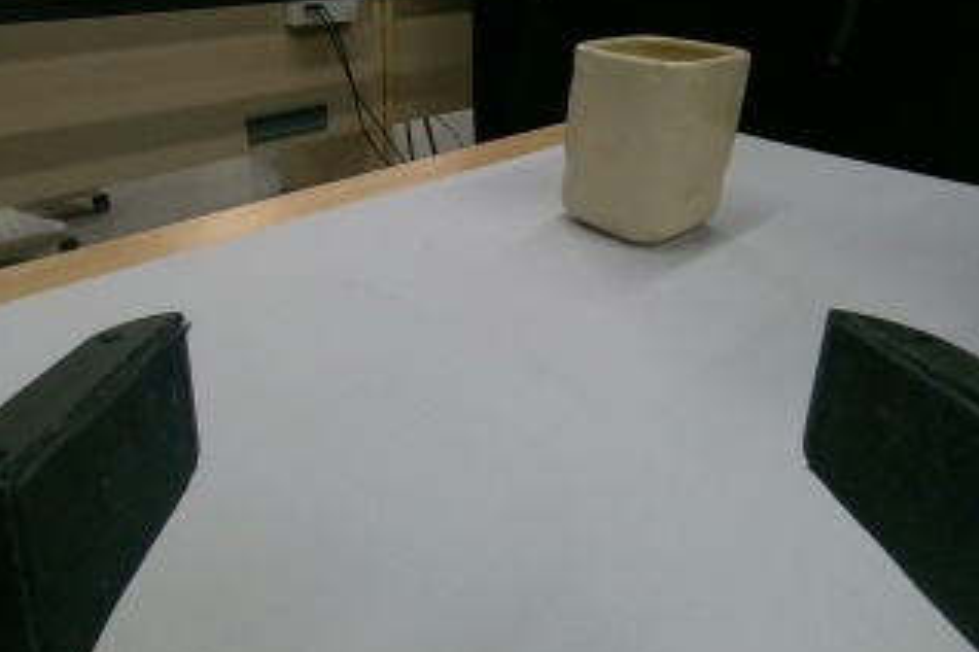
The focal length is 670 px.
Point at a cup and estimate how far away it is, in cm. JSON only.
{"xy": [659, 137], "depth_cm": 36.6}
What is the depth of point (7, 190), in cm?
126.2
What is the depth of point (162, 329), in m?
0.089
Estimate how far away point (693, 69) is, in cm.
34.7
